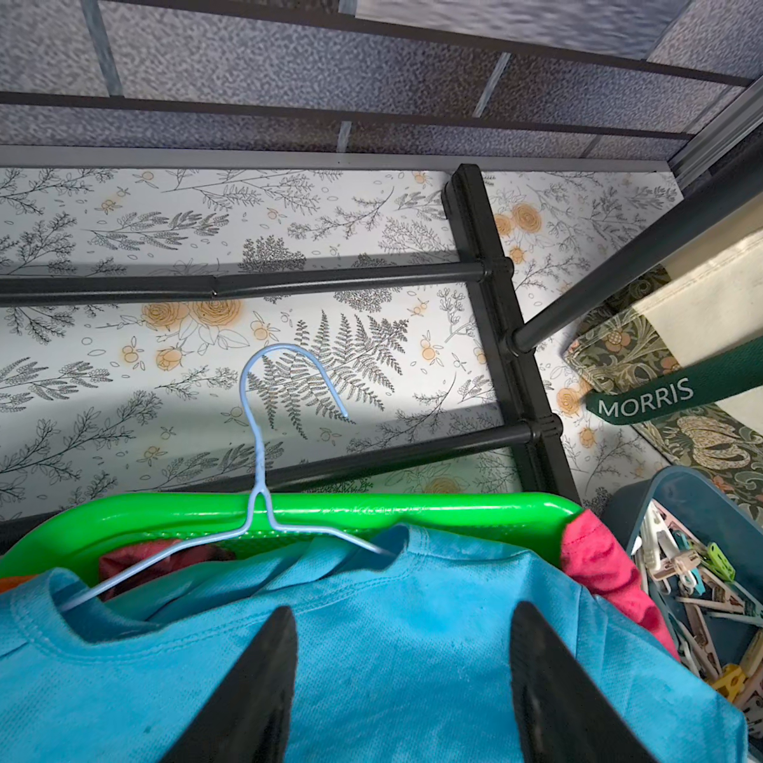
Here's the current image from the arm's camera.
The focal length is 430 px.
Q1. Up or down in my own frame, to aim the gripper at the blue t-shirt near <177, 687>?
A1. Down.

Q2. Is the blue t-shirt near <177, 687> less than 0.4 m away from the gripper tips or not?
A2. Yes.

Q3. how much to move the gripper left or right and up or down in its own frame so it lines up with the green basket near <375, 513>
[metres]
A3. Left: 0.014 m / down: 0.096 m.

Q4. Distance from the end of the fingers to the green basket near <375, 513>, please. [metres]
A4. 0.165 m.

